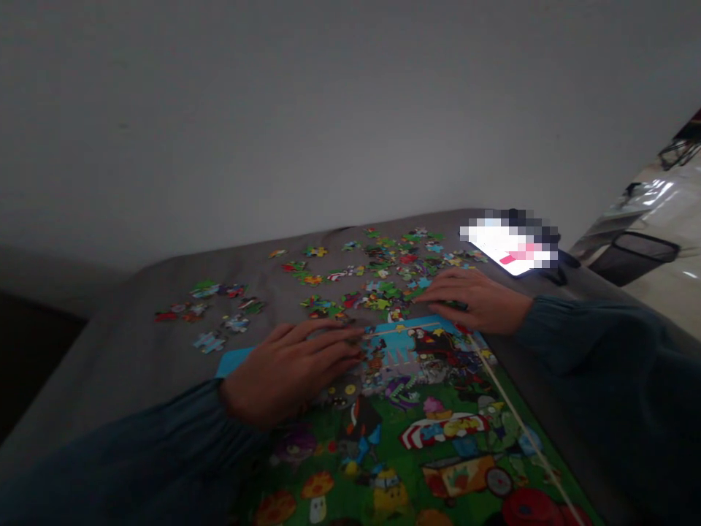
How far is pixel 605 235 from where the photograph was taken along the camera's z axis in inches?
40.34

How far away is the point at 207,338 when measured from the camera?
1.073 feet

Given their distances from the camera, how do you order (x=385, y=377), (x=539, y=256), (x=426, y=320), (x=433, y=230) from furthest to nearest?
(x=433, y=230) → (x=539, y=256) → (x=426, y=320) → (x=385, y=377)

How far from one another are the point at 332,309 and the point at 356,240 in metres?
0.18

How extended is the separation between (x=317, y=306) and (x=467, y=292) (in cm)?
20.1

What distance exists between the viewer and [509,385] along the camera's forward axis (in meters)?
0.21

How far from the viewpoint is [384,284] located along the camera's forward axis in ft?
1.14

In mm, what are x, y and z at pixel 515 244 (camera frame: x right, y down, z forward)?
(334, -50, 425)

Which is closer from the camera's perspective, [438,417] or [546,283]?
[438,417]

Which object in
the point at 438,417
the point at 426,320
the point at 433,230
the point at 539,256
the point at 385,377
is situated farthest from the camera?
the point at 433,230

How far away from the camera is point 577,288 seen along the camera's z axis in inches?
10.97

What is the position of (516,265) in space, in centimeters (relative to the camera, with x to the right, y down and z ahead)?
(26.2, 0.6, 32.9)

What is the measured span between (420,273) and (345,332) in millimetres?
166

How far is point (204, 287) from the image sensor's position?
399 millimetres

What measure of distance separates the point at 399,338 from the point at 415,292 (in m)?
0.09

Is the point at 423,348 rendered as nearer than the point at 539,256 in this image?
Yes

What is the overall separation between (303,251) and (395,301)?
0.680 ft

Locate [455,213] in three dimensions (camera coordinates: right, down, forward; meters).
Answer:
(0.218, -0.139, 0.458)

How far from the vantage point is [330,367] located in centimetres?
22.3

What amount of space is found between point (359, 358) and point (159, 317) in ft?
0.94

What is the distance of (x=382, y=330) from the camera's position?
0.947ft

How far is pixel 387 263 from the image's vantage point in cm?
38.2
